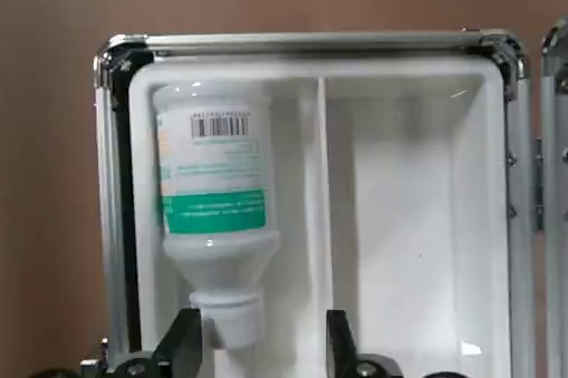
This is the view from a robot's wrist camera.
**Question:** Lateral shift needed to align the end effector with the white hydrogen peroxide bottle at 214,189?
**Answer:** 1.8 cm left

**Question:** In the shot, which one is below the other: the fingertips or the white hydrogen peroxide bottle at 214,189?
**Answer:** the fingertips

